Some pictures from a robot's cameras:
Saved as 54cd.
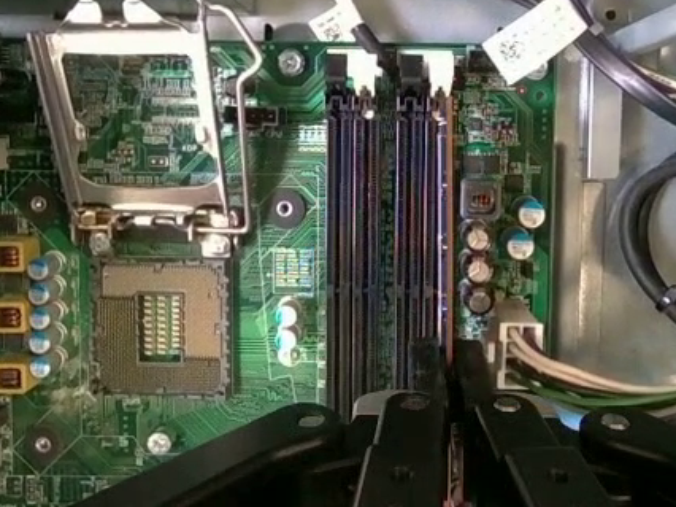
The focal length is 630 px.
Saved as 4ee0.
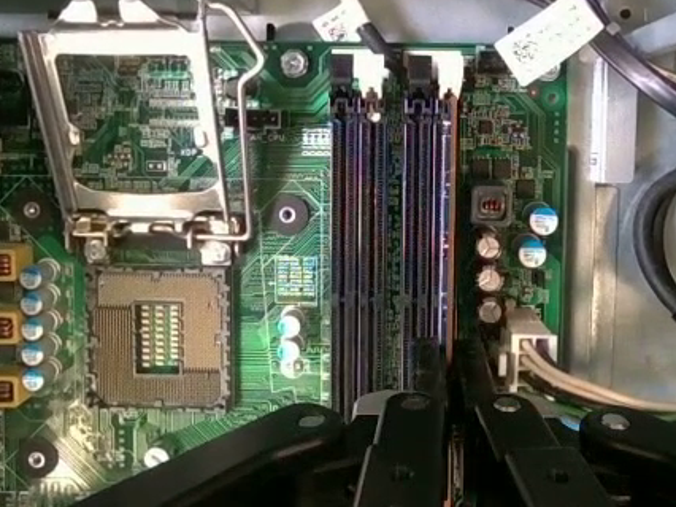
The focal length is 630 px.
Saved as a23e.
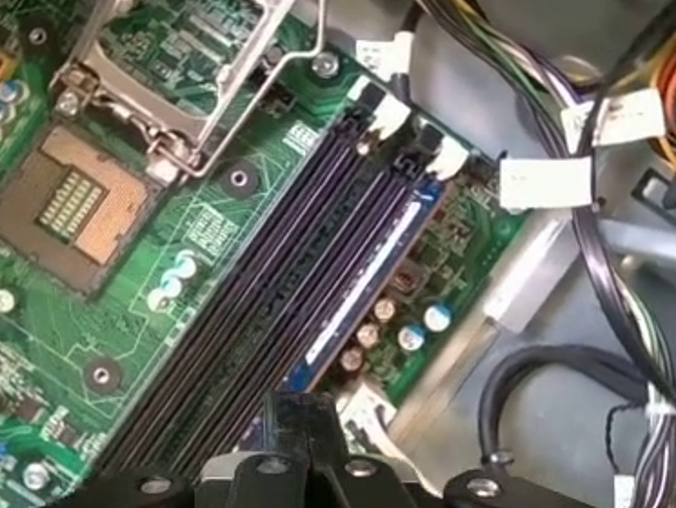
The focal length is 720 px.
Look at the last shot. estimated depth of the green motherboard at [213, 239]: 22.3 centimetres
